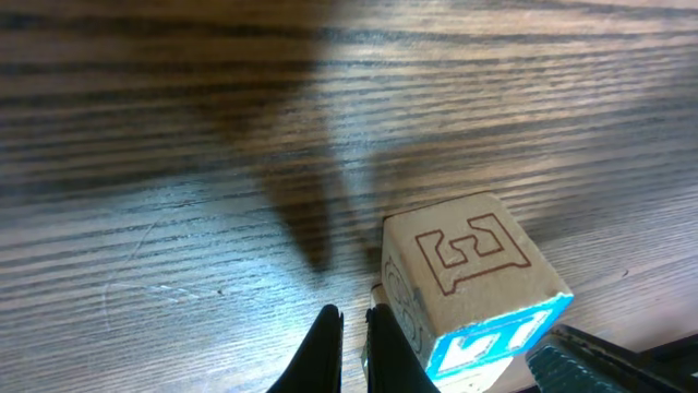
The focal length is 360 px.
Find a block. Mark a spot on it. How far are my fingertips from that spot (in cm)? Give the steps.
Where the fingertips would meet: at (347, 323), depth ≈ 9.5 cm
Block: at (478, 294), depth ≈ 7.2 cm
Forward = object depth - fingertip depth = 7.2 - 9.5 = -2.3 cm
Right of the fingertips ≈ 2.7 cm
Down from the fingertips ≈ -1.4 cm
Total distance = √(forward² + right² + down²) = √((-2.3)² + 2.7² + (-1.4)²) = 3.8 cm
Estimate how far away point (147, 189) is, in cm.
6.2
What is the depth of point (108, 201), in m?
0.062
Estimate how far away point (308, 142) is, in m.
0.064
